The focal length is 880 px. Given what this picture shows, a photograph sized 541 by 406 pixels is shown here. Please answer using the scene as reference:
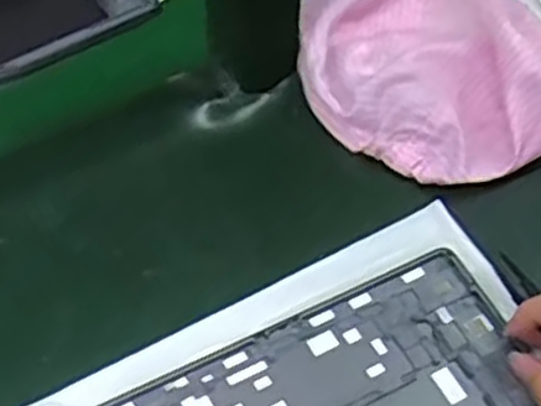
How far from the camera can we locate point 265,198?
0.564 meters

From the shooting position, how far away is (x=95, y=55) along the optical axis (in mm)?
620

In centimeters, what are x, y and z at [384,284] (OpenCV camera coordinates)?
(6.7, 4.8, 51.3)

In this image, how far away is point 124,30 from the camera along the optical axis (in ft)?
2.085

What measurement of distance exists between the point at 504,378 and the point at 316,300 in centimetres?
11.4

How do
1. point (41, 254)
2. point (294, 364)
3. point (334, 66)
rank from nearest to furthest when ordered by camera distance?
point (294, 364), point (41, 254), point (334, 66)

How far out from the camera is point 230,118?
0.590 meters

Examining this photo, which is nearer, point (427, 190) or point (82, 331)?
point (82, 331)

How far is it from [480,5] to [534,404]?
289 mm

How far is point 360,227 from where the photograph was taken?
55.2 cm

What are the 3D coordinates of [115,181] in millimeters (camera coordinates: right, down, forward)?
(-96, -13, 554)

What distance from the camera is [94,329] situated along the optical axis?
49.6 cm

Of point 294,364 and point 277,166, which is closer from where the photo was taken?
point 294,364

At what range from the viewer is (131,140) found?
0.571m

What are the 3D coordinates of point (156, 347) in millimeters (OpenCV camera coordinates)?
(-63, 80, 484)

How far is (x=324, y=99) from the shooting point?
0.575m

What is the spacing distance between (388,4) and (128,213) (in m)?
0.261

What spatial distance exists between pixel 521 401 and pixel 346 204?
0.554ft

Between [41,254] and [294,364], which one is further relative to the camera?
[41,254]

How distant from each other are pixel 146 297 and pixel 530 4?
369mm

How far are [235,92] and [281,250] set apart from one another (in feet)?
0.371

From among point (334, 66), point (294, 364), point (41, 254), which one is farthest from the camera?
point (334, 66)

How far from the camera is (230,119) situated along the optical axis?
0.588 meters
